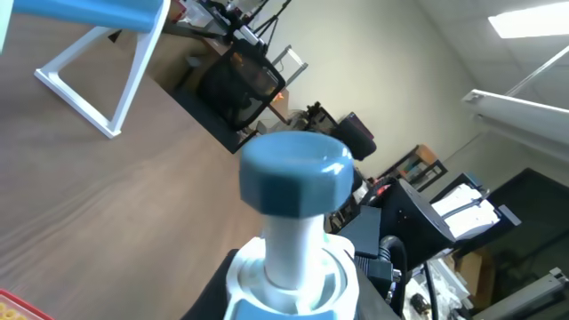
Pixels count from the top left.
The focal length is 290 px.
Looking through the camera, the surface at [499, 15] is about 270 centimeters away.
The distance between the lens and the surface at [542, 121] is 242 centimeters.
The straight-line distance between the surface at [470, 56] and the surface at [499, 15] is 121 centimeters.
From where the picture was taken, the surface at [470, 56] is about 381 centimeters away.
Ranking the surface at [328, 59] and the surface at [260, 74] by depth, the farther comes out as the surface at [328, 59].
